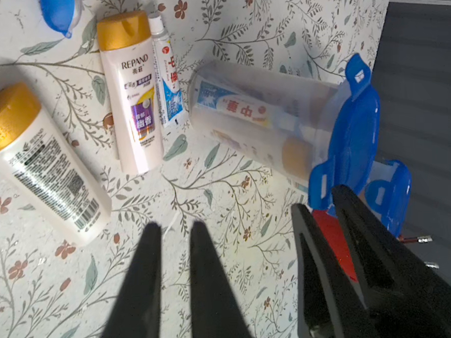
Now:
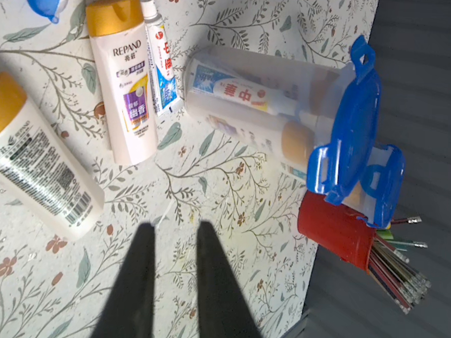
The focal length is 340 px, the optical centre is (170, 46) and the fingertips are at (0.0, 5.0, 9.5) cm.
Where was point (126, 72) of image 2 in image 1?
[133, 84]
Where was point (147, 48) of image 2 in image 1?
[154, 62]
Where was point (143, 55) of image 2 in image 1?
[150, 68]
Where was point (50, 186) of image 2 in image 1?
[60, 192]
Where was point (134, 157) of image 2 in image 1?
[140, 167]
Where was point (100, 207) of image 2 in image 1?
[108, 215]
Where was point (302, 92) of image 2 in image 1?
[302, 108]
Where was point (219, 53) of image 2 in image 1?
[222, 69]
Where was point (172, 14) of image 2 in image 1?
[178, 30]
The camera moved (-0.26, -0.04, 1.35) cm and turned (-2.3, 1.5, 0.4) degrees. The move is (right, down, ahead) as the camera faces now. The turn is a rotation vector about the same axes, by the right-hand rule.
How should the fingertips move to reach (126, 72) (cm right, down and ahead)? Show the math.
Match in image 1: (133, 84)
Lens distortion: small
Corrected for the turn = (133, 84) rotated by (2.3, -1.5, -0.4) degrees = (124, 71)
Disparity in x = 124 − 126 = -2 px, too small to triangulate
Depth ≈ 23.5 cm
Right of the camera = (x − centre x) × depth / focal length = (126 − 170) × 23.5 / 340 = -3.0 cm
Down from the camera = (y − centre y) × depth / focal length = (72 − 46) × 23.5 / 340 = 1.8 cm
Offset = (right, down, depth) − fingertips = (-3.0, 1.8, 23.5) − (0.0, 5.0, 9.5) = (-3.0, -3.2, 14.0) cm
Would the fingertips close on that exact spot? no
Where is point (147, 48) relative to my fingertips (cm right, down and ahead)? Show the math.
Match in image 1: (154, 62)
Lens distortion: small
Corrected for the turn = (154, 62) rotated by (2.3, -1.5, -0.4) degrees = (145, 48)
Disparity in x = 145 − 147 = -2 px, too small to triangulate
Depth ≈ 25.0 cm
Right of the camera = (x − centre x) × depth / focal length = (147 − 170) × 25.0 / 340 = -1.7 cm
Down from the camera = (y − centre y) × depth / focal length = (48 − 46) × 25.0 / 340 = 0.1 cm
Offset = (right, down, depth) − fingertips = (-1.7, 0.1, 25.0) − (0.0, 5.0, 9.5) = (-1.7, -4.9, 15.5) cm
Would the fingertips close on that exact spot? no
